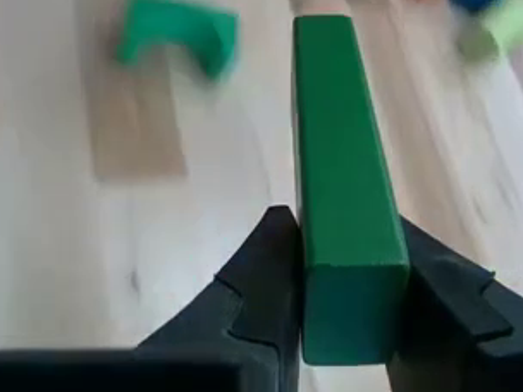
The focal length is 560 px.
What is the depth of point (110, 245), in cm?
25.8
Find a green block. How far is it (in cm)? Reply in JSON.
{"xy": [356, 260], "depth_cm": 7.7}
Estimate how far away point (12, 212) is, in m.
0.248
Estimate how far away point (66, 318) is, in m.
0.238
